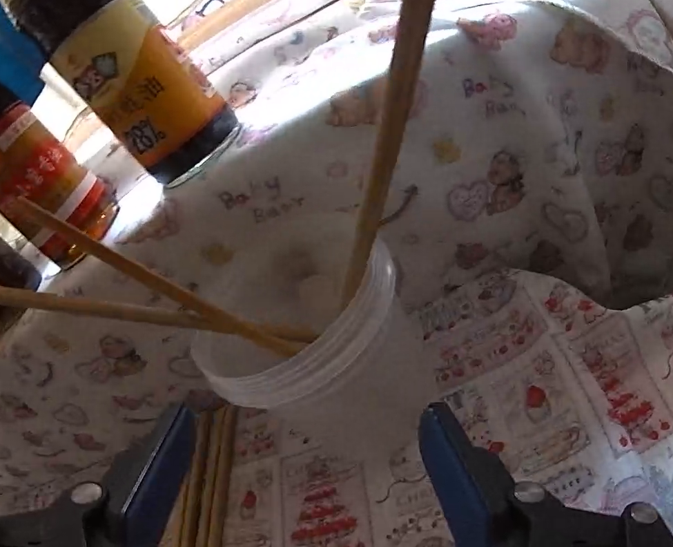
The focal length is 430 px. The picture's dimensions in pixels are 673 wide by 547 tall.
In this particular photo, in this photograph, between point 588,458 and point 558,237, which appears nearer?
point 588,458

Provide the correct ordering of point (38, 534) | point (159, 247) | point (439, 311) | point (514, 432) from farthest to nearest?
point (439, 311) > point (159, 247) > point (514, 432) > point (38, 534)

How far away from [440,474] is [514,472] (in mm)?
106

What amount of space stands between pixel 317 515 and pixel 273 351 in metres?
0.096

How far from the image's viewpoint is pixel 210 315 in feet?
0.604

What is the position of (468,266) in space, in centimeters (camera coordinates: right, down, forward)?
(8.3, -0.5, 25.6)

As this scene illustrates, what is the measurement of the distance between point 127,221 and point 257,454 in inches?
6.50

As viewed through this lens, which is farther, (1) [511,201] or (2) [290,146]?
(1) [511,201]

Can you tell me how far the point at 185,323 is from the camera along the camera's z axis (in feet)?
0.603

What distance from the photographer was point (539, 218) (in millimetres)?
240

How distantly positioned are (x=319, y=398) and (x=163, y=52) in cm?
17.4

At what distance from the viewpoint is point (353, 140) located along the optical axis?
0.192m

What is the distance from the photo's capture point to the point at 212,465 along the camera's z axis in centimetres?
25.2

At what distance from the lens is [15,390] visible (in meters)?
0.251

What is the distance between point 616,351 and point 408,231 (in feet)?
0.422

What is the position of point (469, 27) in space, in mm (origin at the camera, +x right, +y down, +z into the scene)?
(64, -116, 168)

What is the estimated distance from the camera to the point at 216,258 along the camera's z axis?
0.724 ft

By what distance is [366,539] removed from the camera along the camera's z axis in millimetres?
178

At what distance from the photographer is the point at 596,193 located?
23.4cm

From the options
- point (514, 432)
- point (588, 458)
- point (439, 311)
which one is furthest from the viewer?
point (439, 311)

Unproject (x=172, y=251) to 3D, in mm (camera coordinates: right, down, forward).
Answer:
(-86, -12, 211)

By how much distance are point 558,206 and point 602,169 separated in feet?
0.161
